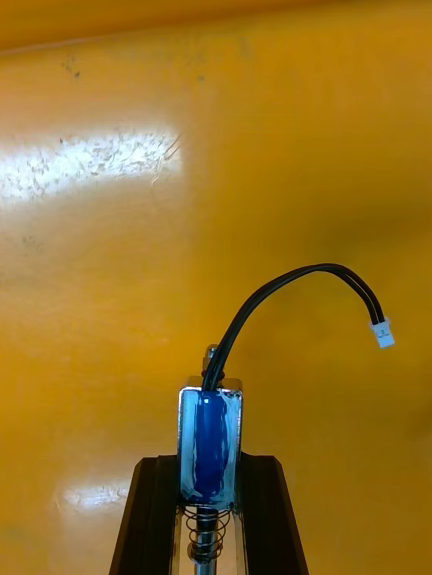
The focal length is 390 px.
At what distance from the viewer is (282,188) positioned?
0.412ft

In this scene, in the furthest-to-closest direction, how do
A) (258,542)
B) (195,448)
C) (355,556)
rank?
(355,556)
(195,448)
(258,542)

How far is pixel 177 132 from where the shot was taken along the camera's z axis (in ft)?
0.401

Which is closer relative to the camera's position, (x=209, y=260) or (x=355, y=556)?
(x=209, y=260)

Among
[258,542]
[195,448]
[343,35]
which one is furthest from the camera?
[343,35]

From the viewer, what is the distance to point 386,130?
0.400ft

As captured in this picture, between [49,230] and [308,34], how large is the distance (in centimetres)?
10.1

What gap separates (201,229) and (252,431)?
0.075 metres

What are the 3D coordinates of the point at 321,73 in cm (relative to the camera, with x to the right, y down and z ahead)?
(3.2, -6.5, 11.9)

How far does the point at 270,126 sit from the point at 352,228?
4.2cm

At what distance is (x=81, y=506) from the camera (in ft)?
0.488

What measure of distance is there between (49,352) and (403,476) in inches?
5.39

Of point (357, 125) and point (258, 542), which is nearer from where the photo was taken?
point (258, 542)

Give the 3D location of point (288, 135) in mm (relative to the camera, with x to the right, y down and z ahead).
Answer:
(23, -48, 122)

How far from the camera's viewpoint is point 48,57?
117 millimetres

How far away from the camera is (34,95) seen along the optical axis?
120mm

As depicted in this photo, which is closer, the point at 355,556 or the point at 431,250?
the point at 431,250

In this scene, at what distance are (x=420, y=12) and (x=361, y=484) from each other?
6.24 inches

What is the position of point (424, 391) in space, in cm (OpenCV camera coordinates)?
(7.4, 3.7, 13.9)

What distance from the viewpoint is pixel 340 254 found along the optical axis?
130mm

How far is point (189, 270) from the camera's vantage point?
131 millimetres

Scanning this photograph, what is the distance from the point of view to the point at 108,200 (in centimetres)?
12.6
